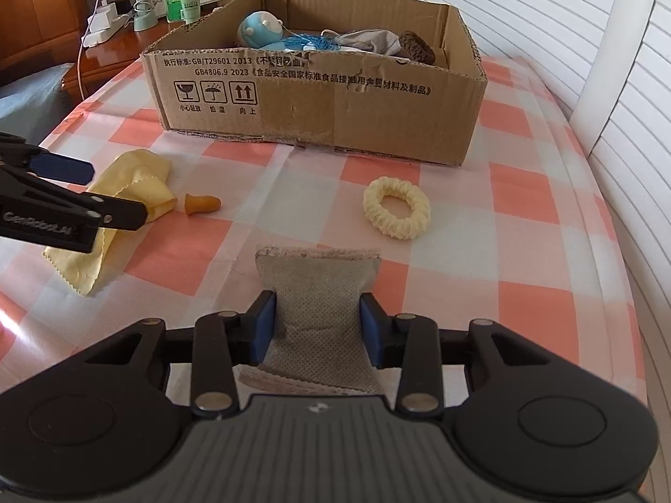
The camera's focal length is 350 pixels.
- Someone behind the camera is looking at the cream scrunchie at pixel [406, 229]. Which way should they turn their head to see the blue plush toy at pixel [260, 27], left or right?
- Left
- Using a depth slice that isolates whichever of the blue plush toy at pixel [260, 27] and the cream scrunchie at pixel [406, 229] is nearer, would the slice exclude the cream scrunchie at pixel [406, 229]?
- No
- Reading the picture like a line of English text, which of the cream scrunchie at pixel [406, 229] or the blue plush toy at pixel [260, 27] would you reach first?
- The blue plush toy
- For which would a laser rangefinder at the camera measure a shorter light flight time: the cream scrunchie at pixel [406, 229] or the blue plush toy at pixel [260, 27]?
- The cream scrunchie
